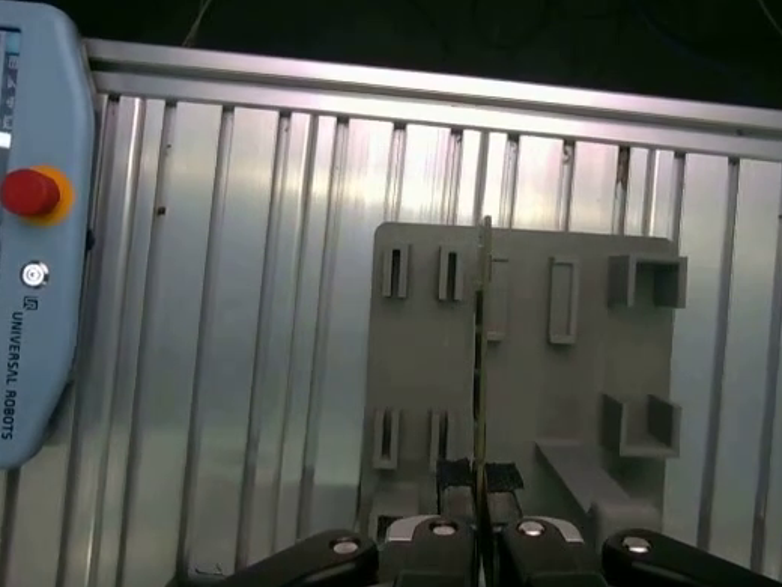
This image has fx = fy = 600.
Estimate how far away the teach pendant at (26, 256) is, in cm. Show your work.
Physical span ≈ 28.9 cm
Edge pixels: (26, 2), (26, 459)
Apparent span = 459 - 2 = 457 px
Depth = focal length · physical span / apparent span = 600 · 28.9 / 457 = 37.9 cm
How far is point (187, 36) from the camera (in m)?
1.236
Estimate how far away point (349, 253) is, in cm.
41.1
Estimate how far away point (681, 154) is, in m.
0.424
